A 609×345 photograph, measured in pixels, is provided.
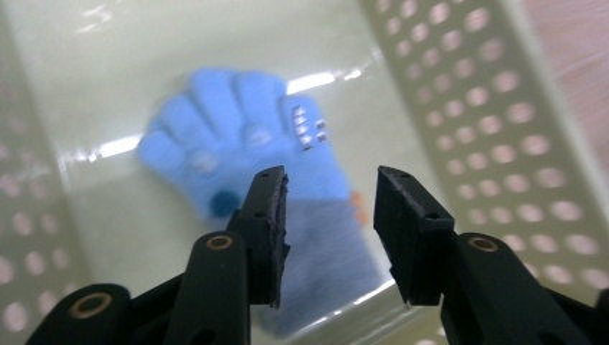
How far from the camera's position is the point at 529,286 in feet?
0.18

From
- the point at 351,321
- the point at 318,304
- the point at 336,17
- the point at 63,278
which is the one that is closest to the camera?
the point at 63,278

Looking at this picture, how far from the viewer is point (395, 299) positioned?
0.18 m

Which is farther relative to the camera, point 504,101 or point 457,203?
point 457,203

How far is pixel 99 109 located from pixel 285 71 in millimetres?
103

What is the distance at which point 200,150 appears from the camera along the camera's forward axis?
0.15 metres

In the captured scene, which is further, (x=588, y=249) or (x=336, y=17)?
(x=336, y=17)

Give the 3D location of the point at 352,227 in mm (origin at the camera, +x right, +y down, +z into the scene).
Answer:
(24, 27, 153)

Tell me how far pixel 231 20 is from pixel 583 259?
213 mm

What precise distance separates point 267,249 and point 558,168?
0.421 ft

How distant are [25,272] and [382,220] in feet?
0.38

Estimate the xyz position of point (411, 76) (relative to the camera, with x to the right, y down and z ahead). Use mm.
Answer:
(64, -56, 184)

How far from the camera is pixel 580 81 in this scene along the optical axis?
24.0 cm

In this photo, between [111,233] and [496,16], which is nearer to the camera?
[496,16]

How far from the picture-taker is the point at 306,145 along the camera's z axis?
160mm

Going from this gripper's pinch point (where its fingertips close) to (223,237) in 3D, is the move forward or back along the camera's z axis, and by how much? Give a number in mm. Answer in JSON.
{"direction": "back", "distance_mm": 41}

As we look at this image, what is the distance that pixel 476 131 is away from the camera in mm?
157

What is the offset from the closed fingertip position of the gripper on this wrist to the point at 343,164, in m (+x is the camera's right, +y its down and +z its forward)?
(0.014, -0.011, 0.075)

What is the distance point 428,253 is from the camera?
0.241ft

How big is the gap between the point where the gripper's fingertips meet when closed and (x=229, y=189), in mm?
55

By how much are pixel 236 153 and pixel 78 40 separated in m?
0.11

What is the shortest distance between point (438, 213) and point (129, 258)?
146mm

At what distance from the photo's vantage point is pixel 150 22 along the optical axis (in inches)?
6.89

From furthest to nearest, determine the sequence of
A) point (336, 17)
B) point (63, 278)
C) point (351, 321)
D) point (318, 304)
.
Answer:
point (336, 17) → point (351, 321) → point (318, 304) → point (63, 278)

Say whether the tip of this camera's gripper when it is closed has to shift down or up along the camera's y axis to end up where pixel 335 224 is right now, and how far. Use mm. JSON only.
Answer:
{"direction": "down", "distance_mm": 19}

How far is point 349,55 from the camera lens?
0.652ft

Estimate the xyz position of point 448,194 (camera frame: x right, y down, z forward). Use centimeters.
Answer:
(8.9, 1.4, 18.9)
